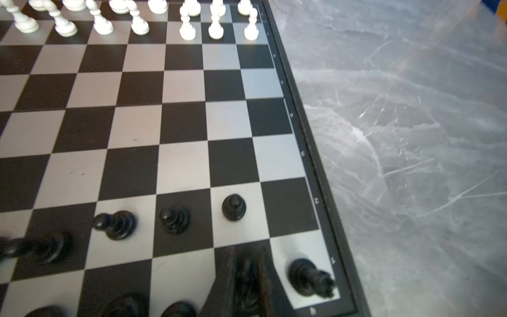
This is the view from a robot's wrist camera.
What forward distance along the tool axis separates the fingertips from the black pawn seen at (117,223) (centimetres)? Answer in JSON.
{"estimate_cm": 1.2}
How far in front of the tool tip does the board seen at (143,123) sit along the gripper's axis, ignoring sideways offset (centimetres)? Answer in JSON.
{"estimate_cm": 7.6}
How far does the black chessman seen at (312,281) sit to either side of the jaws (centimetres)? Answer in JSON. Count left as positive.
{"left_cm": -3.3}
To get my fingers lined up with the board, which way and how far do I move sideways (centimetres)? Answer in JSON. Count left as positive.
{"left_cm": 8.0}
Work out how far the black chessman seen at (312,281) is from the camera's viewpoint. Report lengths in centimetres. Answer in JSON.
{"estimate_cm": 8.8}
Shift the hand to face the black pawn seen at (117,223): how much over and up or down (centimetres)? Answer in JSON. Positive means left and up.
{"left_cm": 7.1, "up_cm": 1.2}
